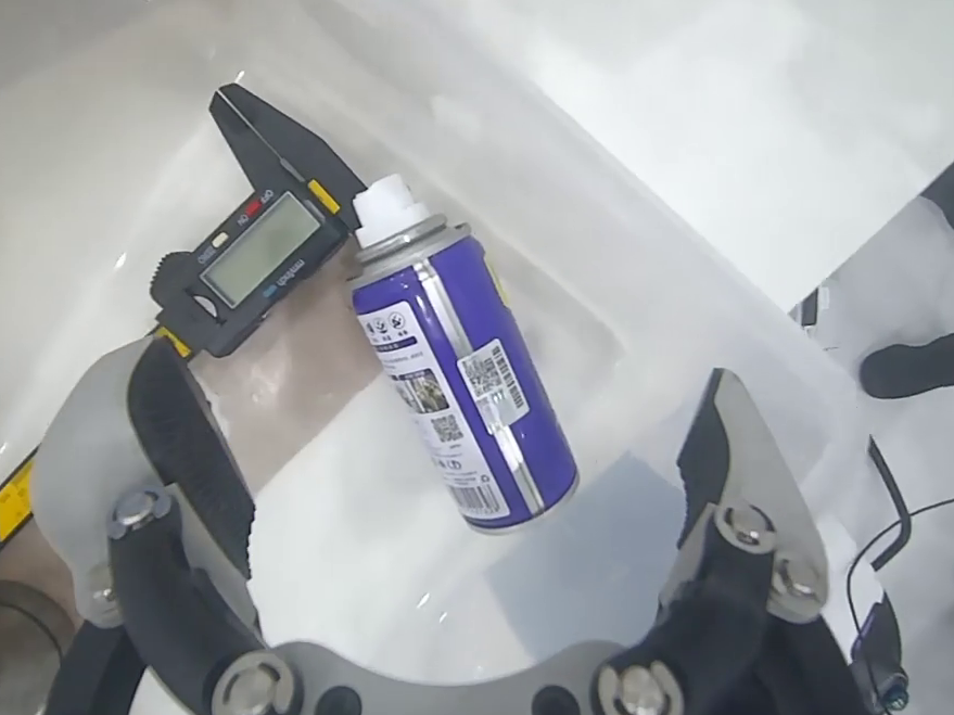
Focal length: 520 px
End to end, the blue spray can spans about 11.2cm.
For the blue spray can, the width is 4.0cm.
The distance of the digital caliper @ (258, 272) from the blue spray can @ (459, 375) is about 7.4cm.
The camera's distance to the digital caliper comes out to 16.6cm.
